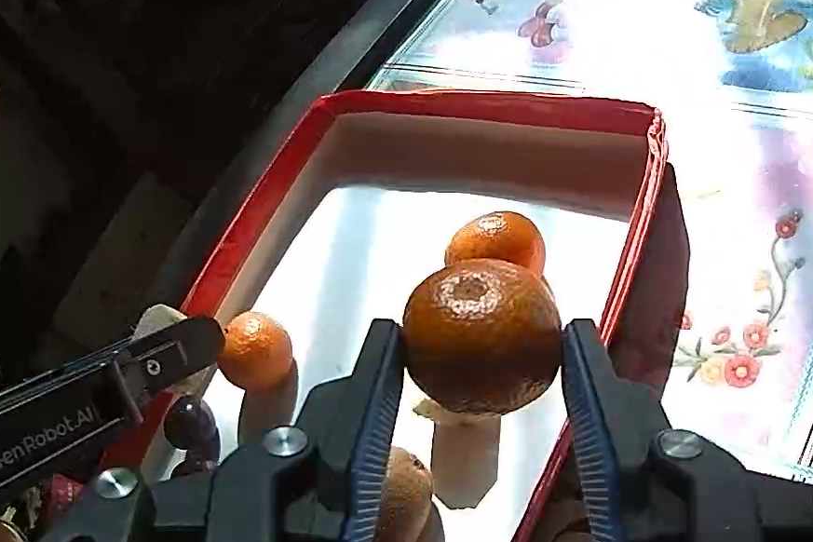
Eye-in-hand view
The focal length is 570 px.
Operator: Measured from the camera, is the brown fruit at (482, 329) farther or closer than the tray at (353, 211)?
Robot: closer
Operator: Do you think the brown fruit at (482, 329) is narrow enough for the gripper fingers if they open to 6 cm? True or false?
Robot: true
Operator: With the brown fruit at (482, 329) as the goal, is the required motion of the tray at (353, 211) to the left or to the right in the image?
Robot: right
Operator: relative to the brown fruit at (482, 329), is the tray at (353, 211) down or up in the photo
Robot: up
